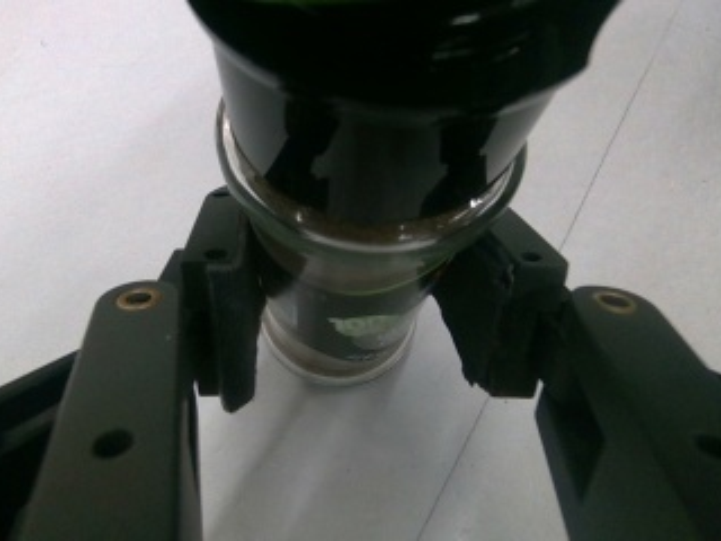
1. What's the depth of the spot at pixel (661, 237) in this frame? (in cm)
15.9 centimeters
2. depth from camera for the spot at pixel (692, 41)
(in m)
0.201 meters
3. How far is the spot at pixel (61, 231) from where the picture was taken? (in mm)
140 millimeters
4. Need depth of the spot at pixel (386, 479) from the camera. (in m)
0.121 meters
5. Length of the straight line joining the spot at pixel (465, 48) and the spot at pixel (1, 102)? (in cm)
18.5 centimeters
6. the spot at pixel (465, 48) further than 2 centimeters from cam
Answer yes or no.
yes
